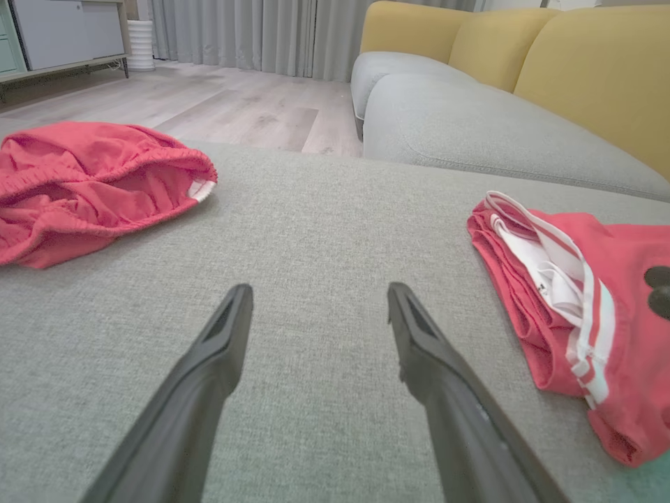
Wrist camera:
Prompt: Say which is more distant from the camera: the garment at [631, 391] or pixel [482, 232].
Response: pixel [482, 232]

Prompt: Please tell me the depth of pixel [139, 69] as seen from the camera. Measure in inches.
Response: approximately 108.4 inches

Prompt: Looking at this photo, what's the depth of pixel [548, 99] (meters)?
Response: approximately 1.243 meters

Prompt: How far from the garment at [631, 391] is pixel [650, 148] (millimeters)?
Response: approximately 916 millimeters

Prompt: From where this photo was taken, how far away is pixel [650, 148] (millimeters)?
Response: approximately 787 millimeters

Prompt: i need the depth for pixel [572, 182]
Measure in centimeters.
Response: approximately 62.0 centimeters

